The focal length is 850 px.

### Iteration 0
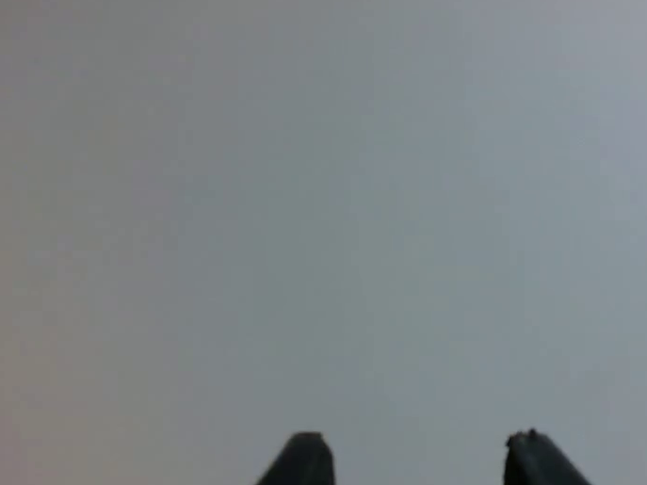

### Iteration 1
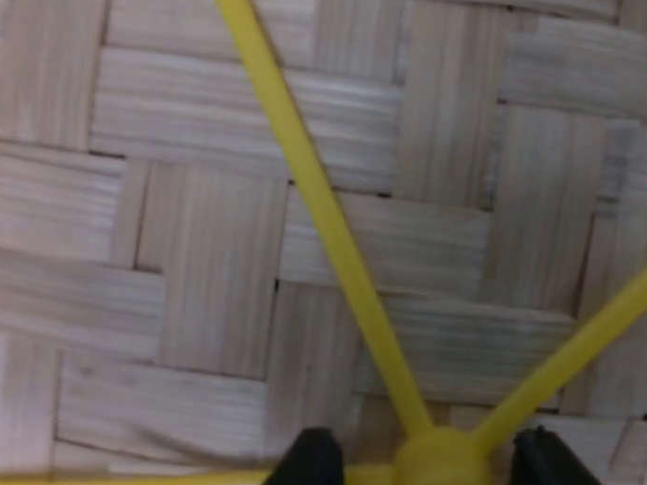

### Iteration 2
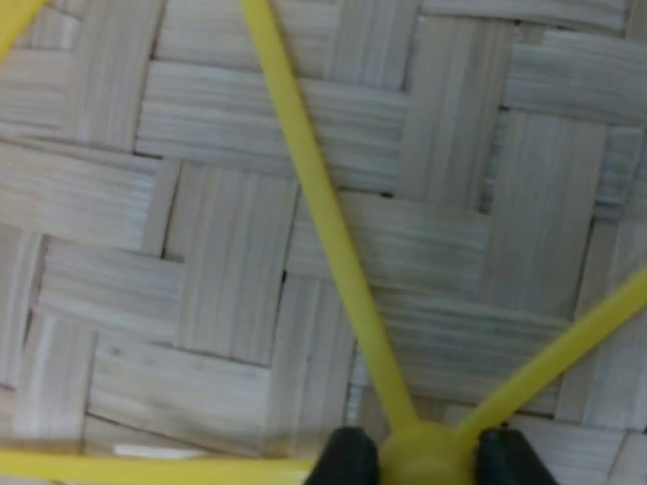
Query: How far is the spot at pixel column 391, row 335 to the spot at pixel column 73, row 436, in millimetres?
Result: 50
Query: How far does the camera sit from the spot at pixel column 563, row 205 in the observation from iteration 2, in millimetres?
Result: 124
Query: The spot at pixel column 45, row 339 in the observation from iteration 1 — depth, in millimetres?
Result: 122
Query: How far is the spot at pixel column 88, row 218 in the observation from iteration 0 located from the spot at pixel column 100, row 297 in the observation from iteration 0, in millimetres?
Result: 41
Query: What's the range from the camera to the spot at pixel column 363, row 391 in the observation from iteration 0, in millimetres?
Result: 436
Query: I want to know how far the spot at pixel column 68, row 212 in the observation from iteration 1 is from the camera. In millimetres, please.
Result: 120
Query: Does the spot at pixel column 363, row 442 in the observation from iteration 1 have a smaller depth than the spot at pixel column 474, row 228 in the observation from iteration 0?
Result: yep
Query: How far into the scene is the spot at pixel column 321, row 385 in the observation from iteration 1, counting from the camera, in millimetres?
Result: 119
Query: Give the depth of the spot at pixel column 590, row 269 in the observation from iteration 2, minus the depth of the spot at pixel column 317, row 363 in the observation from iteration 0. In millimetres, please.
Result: -316
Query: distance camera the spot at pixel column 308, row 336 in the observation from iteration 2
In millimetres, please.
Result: 129
